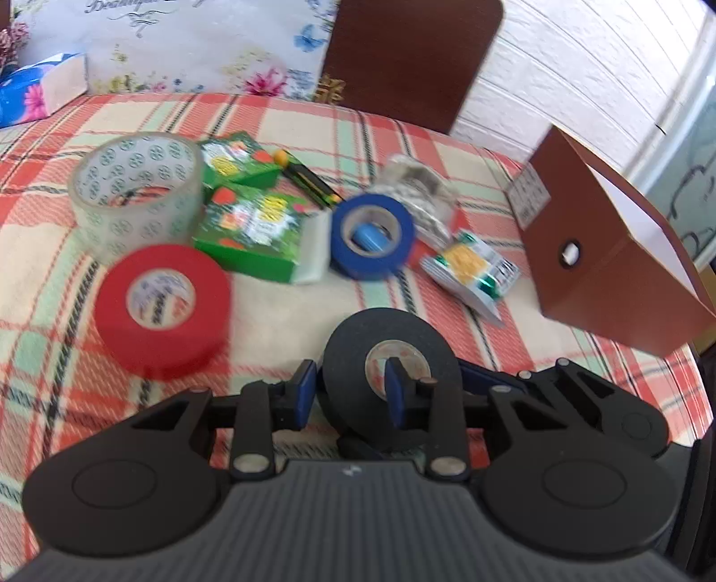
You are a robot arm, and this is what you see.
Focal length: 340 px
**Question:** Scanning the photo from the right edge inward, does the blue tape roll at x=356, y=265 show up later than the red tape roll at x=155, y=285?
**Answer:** no

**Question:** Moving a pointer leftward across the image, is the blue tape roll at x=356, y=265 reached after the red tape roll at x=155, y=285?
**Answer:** no

